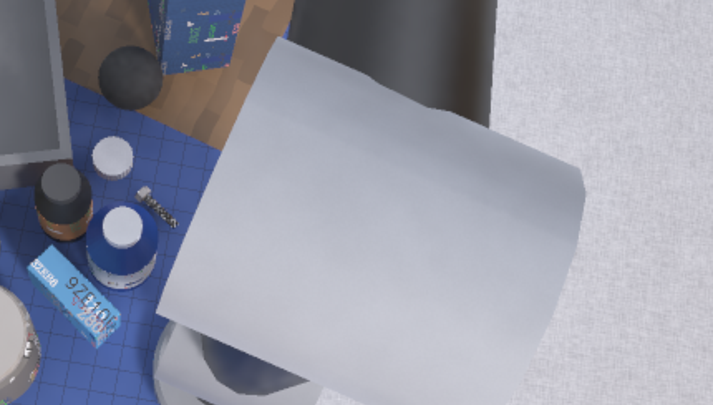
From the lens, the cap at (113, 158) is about 1.077 metres away.
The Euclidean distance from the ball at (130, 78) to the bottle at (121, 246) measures 0.174 metres.
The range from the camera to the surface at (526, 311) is 0.370 metres.
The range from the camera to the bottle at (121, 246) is 0.955 metres.
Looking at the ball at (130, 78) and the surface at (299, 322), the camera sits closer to the surface at (299, 322).
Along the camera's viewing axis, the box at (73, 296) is 0.988 metres out.
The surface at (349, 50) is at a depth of 0.414 metres.
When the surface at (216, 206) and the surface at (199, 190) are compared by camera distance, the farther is the surface at (199, 190).
